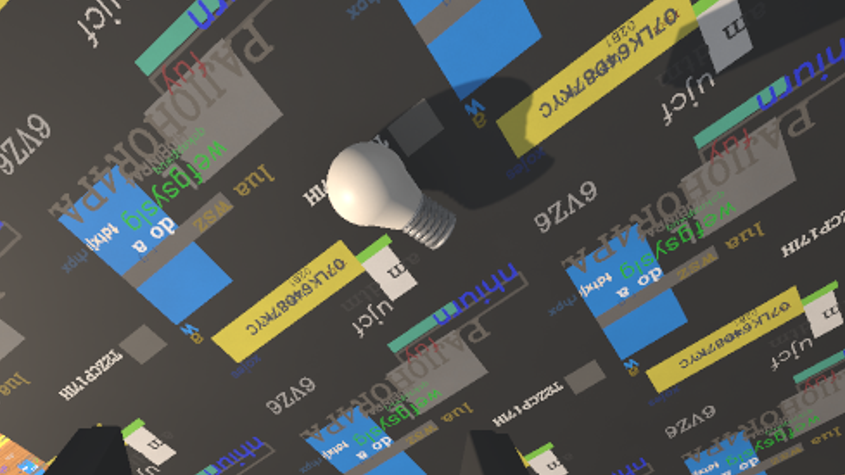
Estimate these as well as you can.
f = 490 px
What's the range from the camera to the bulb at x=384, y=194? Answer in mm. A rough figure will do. 174
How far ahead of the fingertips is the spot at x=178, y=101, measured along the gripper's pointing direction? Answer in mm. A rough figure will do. 99
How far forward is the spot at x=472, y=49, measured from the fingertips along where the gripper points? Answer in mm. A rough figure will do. 103
